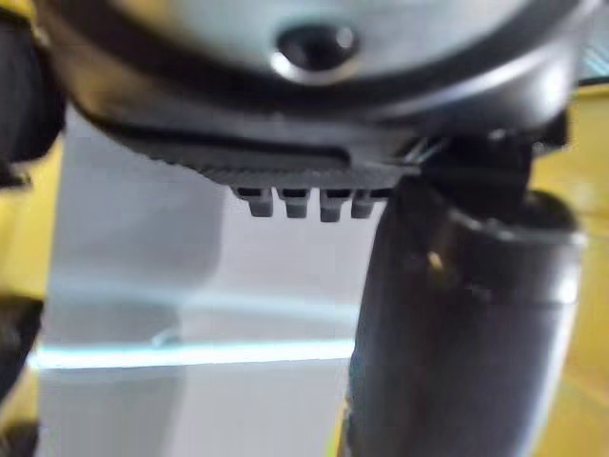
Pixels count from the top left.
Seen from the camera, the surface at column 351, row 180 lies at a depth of 6.7 centimeters.
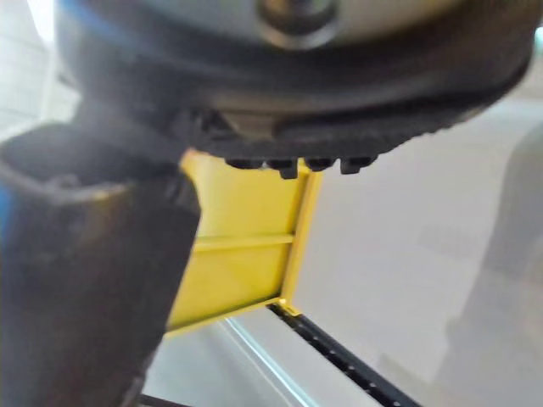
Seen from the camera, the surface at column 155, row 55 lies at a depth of 4.1 centimeters.
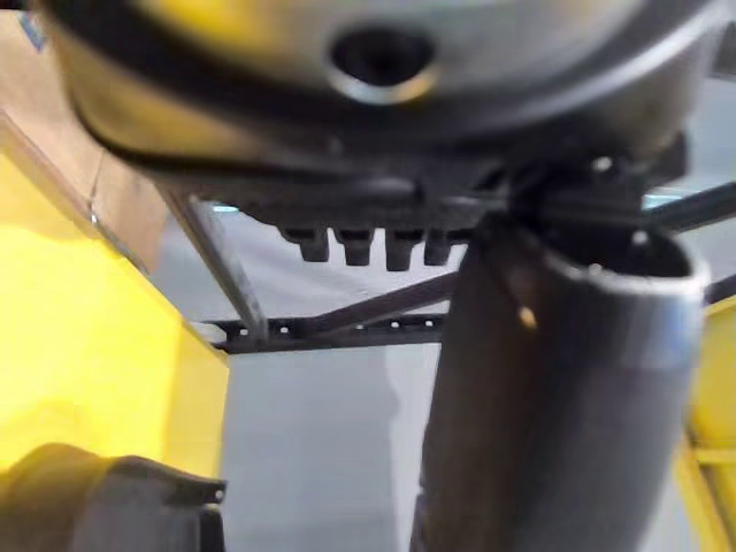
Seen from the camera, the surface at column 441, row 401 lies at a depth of 6.9 centimeters.
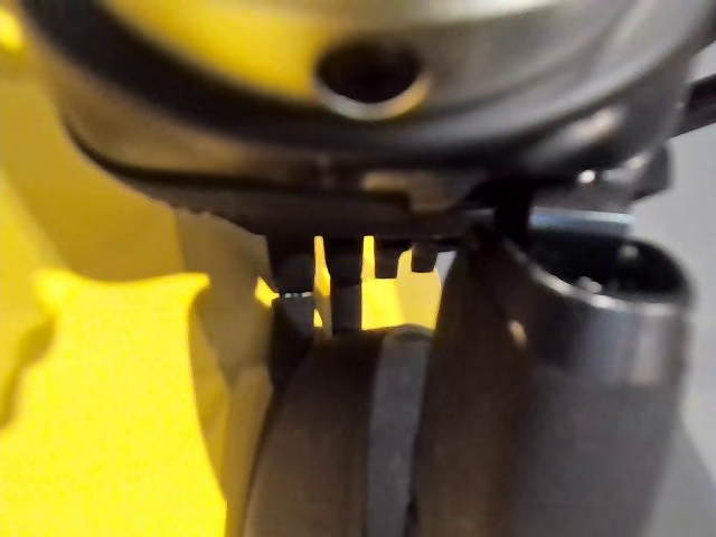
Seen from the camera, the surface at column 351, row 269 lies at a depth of 13.2 centimeters.
